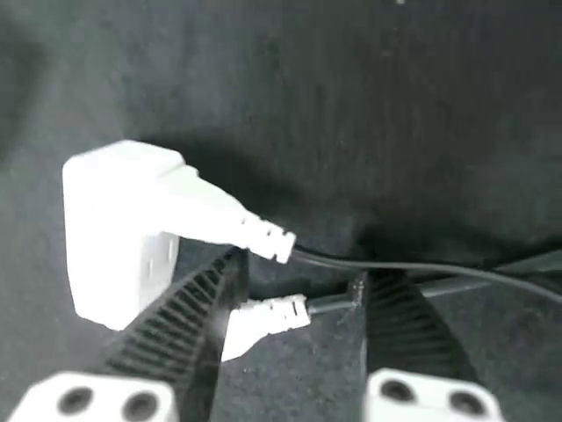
Of the white plug at (264, 319) and point (61, 352), the one farther from the camera is point (61, 352).
Of point (299, 65) and point (21, 156), the camera is closer to point (299, 65).
When point (243, 362) and point (100, 14) are compared by distance to the camera, the closer is point (100, 14).
Point (289, 201) appears at a camera distance of one hundred sixteen millimetres.
In camera coordinates, point (103, 133) has a depth of one hundred twenty-one millimetres.
